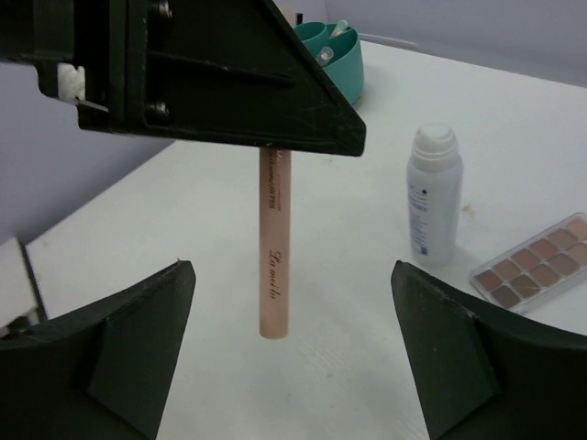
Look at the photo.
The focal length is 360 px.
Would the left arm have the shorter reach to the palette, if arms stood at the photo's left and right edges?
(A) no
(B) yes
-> A
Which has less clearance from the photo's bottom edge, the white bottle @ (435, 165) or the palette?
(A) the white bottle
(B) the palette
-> B
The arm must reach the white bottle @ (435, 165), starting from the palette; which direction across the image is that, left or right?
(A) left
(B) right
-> A
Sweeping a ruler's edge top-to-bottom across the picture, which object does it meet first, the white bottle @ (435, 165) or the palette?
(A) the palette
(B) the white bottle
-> B
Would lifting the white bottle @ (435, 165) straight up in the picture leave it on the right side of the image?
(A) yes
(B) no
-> A
